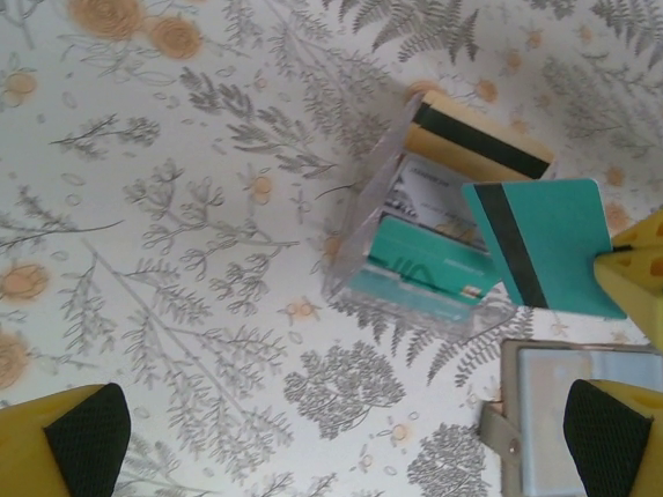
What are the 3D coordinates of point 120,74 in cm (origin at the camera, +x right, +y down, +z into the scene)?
(-12.2, -10.1, 25.7)

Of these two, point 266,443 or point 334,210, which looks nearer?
point 266,443

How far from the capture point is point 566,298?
21.2cm

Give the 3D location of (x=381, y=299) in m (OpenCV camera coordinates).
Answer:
(0.031, 0.032, 0.283)

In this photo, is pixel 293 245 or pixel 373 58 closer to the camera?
pixel 293 245

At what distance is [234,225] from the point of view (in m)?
0.265

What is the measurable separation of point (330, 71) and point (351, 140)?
5.0 cm

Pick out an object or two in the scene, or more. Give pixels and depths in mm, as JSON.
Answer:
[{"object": "teal credit card", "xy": [559, 238], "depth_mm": 189}]

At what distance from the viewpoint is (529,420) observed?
0.302m

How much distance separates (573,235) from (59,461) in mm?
185

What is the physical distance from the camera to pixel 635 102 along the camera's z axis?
40.0 cm

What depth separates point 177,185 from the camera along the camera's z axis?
0.847ft

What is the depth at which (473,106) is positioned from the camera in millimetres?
338

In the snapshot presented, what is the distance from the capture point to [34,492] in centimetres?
6.9

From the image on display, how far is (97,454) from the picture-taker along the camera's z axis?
85mm

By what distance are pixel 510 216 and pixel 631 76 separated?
0.324m

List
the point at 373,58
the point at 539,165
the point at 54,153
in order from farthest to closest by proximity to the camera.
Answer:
the point at 373,58
the point at 539,165
the point at 54,153

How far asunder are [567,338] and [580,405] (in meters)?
0.276
